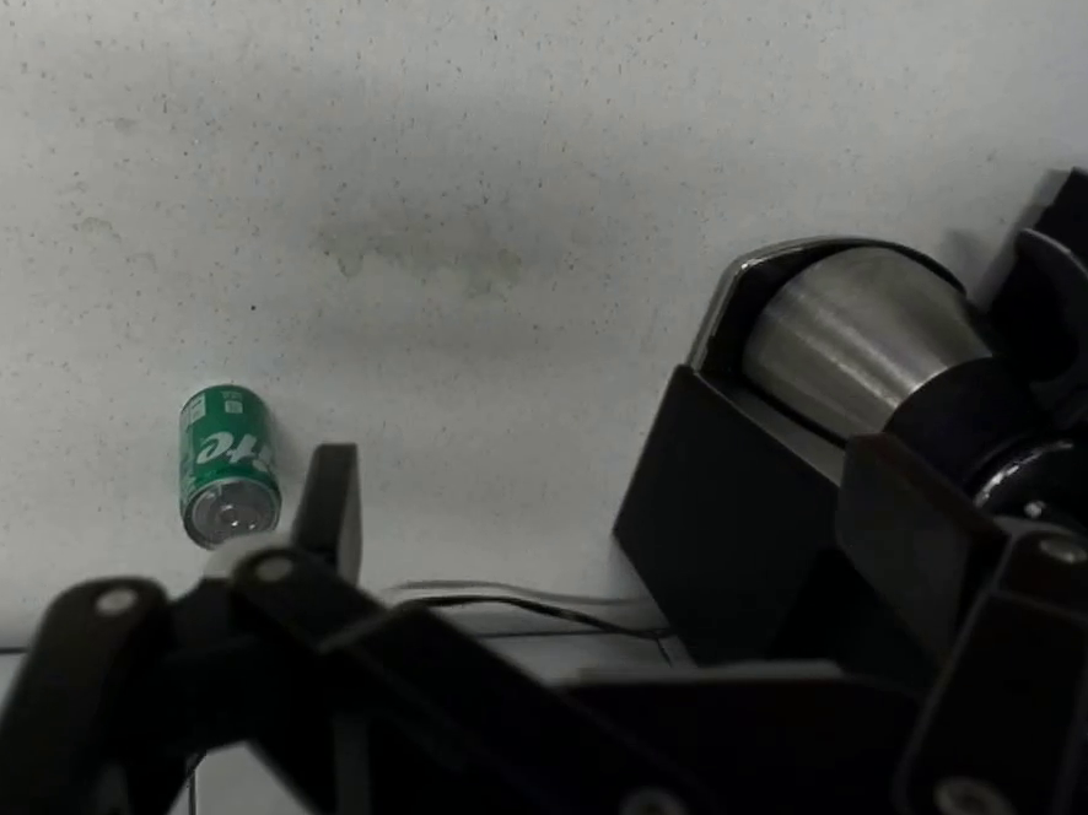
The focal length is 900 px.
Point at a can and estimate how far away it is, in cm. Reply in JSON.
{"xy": [229, 491], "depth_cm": 49.7}
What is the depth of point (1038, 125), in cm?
62.6
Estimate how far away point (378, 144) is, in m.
0.52
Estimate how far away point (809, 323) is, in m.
0.59
